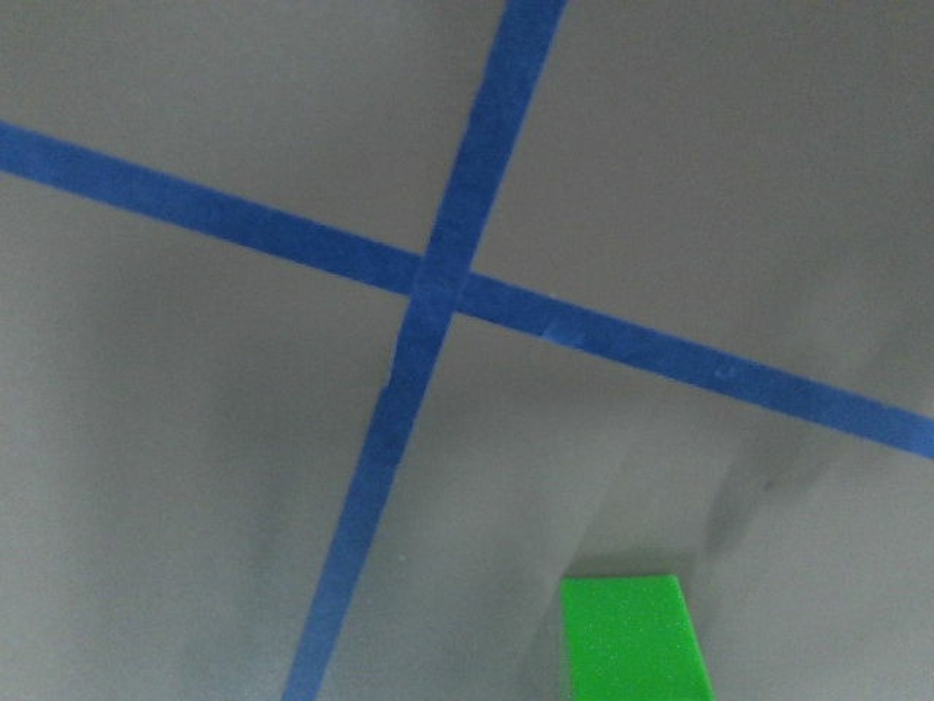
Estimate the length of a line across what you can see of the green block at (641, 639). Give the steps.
True span ≈ 3.0 cm
Edges: (563, 642), (695, 637)
Apparent span = √((695 - 563)² + (642 - 637)²) = 132 px
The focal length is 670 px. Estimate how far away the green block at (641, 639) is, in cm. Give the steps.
Distance = focal length × true span / apparent span = 670 × 3.0 / 132 = 15.2 cm
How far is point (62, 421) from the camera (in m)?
0.162
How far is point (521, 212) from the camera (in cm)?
13.7
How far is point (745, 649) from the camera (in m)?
0.193
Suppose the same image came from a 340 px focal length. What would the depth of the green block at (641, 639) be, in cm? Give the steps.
Distance = focal length × true span / apparent span = 340 × 3.0 / 132 = 7.7 cm
